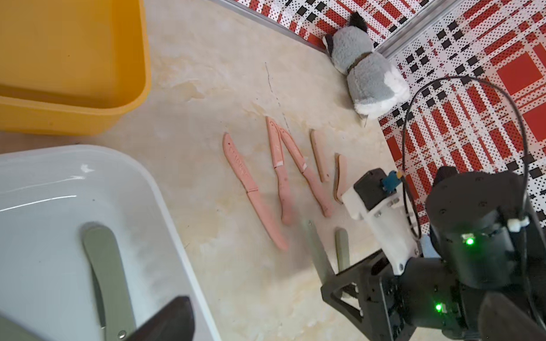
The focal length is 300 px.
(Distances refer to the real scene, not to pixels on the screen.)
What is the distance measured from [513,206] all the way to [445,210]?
4.4cm

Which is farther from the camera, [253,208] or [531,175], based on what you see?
[531,175]

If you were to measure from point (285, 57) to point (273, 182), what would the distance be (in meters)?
0.284

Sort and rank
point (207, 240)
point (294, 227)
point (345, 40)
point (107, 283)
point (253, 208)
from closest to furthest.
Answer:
1. point (107, 283)
2. point (207, 240)
3. point (253, 208)
4. point (294, 227)
5. point (345, 40)

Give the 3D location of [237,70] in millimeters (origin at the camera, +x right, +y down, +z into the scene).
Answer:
(-55, -158, 508)

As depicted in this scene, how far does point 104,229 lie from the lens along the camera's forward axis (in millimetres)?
315

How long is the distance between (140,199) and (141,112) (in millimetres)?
126

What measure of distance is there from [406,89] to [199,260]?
575 mm

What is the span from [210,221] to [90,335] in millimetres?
136

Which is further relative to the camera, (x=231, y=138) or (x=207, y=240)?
(x=231, y=138)

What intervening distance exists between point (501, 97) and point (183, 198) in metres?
0.685

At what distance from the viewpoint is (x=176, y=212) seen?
362 millimetres

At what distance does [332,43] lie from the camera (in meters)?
0.704

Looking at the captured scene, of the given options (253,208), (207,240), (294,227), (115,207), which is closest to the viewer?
(115,207)

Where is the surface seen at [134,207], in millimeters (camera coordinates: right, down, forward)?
(-121, 29, 310)

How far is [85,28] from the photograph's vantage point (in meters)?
0.381

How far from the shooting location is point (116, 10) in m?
0.399

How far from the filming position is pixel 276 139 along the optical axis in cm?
49.4

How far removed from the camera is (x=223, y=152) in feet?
1.413

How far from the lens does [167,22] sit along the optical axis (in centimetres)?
46.1

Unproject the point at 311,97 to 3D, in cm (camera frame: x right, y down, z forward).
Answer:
(8.2, -14.3, 61.1)

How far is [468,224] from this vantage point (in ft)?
0.589

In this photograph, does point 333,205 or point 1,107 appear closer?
point 1,107
